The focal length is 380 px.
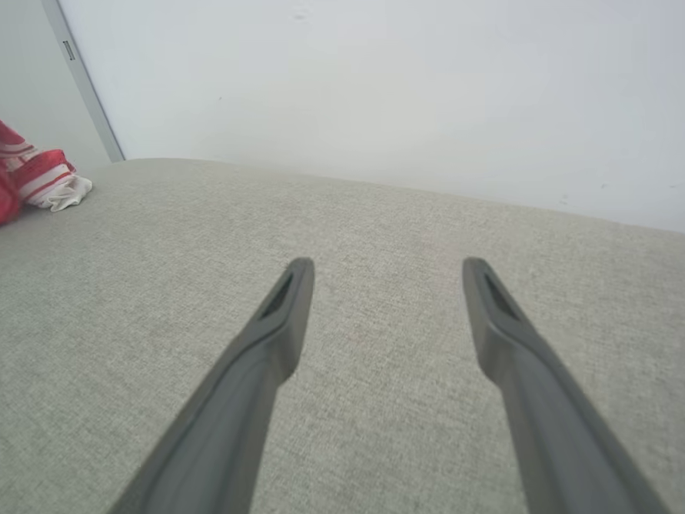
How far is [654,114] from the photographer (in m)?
0.347

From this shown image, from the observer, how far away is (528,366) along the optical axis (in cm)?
7.0

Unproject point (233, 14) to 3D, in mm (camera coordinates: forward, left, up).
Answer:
(570, 165, 367)

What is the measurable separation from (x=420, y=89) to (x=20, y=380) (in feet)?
1.543

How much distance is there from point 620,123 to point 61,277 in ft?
1.759

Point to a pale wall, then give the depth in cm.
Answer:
(433, 75), 45.3 cm

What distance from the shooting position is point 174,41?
26.14 inches

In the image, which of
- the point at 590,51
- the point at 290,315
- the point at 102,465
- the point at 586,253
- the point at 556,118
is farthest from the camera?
the point at 556,118

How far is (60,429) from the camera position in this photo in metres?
0.185

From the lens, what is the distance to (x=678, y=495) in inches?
4.61

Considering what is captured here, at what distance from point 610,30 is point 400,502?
0.448 m

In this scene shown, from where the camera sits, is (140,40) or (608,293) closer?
(608,293)

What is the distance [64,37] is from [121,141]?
0.226 meters

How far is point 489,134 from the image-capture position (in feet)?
1.482

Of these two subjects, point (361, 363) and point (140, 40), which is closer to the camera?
point (361, 363)

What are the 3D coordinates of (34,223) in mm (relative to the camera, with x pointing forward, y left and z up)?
(393, 303, 33)

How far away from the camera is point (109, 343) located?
22.6cm

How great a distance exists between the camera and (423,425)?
156 millimetres
